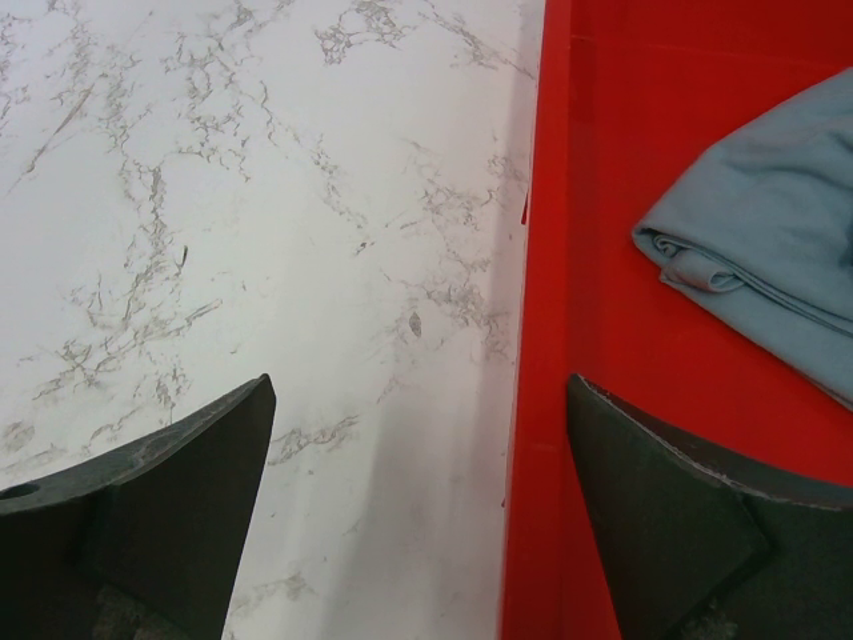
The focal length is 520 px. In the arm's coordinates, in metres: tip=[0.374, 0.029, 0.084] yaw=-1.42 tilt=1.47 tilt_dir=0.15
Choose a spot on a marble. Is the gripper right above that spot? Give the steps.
Marble: pixel (253, 187)
Where the gripper would land: (413, 479)
Gap right in the picture ≈ -0.090 m
Gap up in the picture ≈ 0.164 m
Picture right, in the arm's axes = (cos(yaw), sin(yaw)) = (cos(-1.42), sin(-1.42)) = (0.150, -0.989)
Picture up, in the arm's axes = (-sin(yaw), cos(yaw)) = (0.989, 0.150)
Move = gap right · picture right + gap up · picture up = -0.090 · (0.150, -0.989) + 0.164 · (0.989, 0.150) = (0.149, 0.114) m
Goal = tip + move = (0.374, 0.029) + (0.149, 0.114) = (0.523, 0.143) m
Distance to move = √(0.149² + 0.114²) = 0.188 m
Lined up (within 0.02 m)? 0.188 ≥ 0.02, so no
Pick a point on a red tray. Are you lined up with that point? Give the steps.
Red tray: pixel (649, 79)
Where the gripper would land: (413, 479)
Gap right in the picture ≈ 0.163 m
Gap up in the picture ≈ 0.271 m
Picture right, in the arm's axes = (cos(yaw), sin(yaw)) = (cos(-1.42), sin(-1.42)) = (0.150, -0.989)
Picture up, in the arm's axes = (-sin(yaw), cos(yaw)) = (0.989, 0.150)
Move = gap right · picture right + gap up · picture up = 0.163 · (0.150, -0.989) + 0.271 · (0.989, 0.150) = (0.292, -0.121) m
Goal = tip + move = (0.374, 0.029) + (0.292, -0.121) = (0.666, -0.092) m
Distance to move = √(0.292² + (-0.121)²) = 0.316 m
Lined up (within 0.02 m)? 0.316 ≥ 0.02, so no
